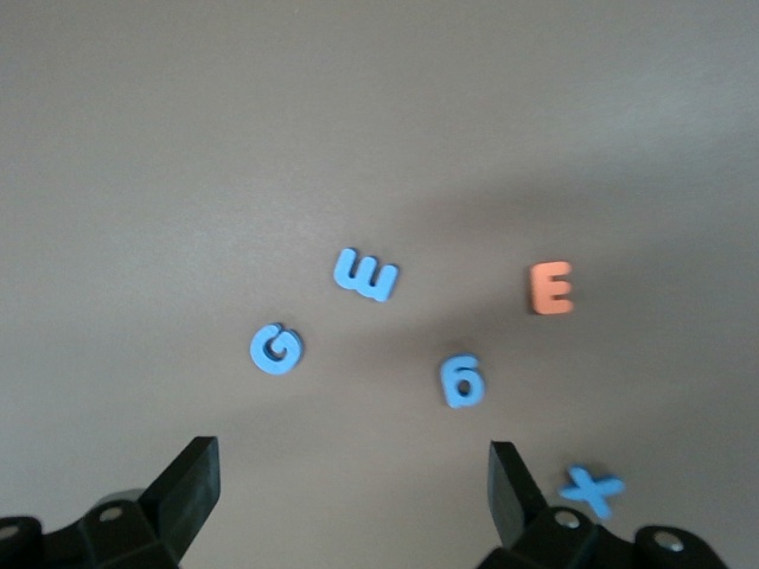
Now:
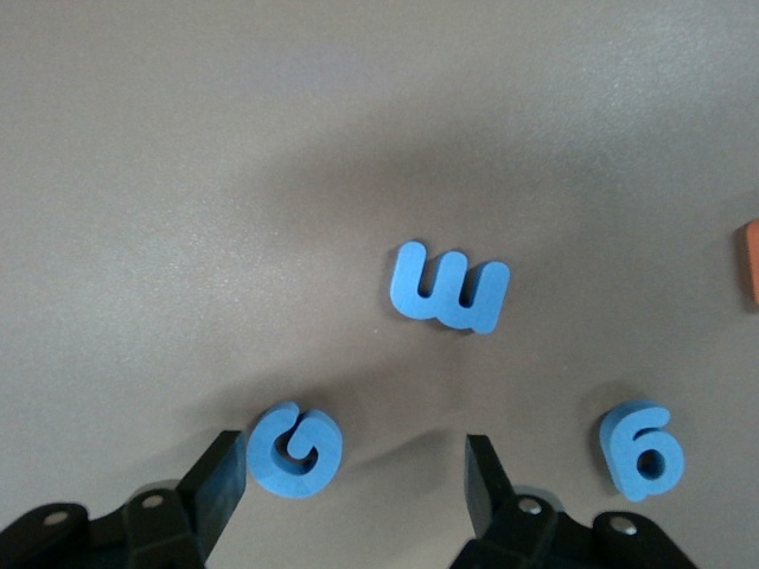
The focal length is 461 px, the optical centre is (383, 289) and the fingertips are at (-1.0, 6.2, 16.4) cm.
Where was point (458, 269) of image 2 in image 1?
[370, 266]
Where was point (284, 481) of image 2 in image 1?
[267, 363]
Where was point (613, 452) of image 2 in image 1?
[445, 379]
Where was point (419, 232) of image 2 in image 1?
[354, 244]
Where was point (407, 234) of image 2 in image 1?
[348, 244]
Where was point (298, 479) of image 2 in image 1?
[275, 363]
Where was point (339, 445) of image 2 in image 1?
[298, 349]
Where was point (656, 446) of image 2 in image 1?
[468, 378]
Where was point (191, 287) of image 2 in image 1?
[235, 256]
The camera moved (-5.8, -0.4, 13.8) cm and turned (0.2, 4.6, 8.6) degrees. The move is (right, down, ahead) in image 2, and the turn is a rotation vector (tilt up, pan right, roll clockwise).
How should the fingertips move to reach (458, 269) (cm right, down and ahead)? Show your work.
Match in image 1: (370, 266)
Lens distortion: small
With the camera's turn undone = (370, 266) rotated by (-0.2, -4.6, -8.6) degrees = (330, 272)
Parallax in x = 330 - 458 = -128 px
Pixels from centre = 330 - 383 = -53 px
Depth = (focal length * move right - pixels from centre * move ahead) / parallax = (461 * (-5.8) - (-53) * 13.8) / (-128) = (-2673.8 - (-731.4)) / (-128) = -1942.4 / (-128) = 15.2 cm
Right of the camera = (x - centre x) * depth / focal length = (458 - 383) * 15.2 / 461 = 2.5 cm
Down from the camera = (y - centre y) * depth / focal length = (269 - 289) * 15.2 / 461 = -0.7 cm
From the fingertips = (right, down, depth) - fingertips = (2.5, -0.7, 15.2) - (-1.0, 6.2, 16.4) = (3.5, -6.9, -1.2) cm
Between the fingers? no
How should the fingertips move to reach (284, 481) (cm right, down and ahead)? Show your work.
Match in image 1: (267, 363)
Lens distortion: small
With the camera's turn undone = (267, 363) rotated by (-0.2, -4.6, -8.6) degrees = (240, 386)
Parallax in y = 386 - 481 = -95 px
Pixels from centre = 386 - 289 = 97 px
Depth = (focal length * move down - pixels from centre * move ahead) / parallax = (461 * (-0.4) - 97 * 13.8) / (-95) = (-184.4 - 1338.6) / (-95) = -1523 / (-95) = 16.0 cm
Right of the camera = (x - centre x) * depth / focal length = (284 - 383) * 16.0 / 461 = -3.4 cm
Down from the camera = (y - centre y) * depth / focal length = (481 - 289) * 16.0 / 461 = 6.7 cm
From the fingertips = (right, down, depth) - fingertips = (-3.4, 6.7, 16.0) - (-1.0, 6.2, 16.4) = (-2.4, 0.5, -0.4) cm
Between the fingers? maybe
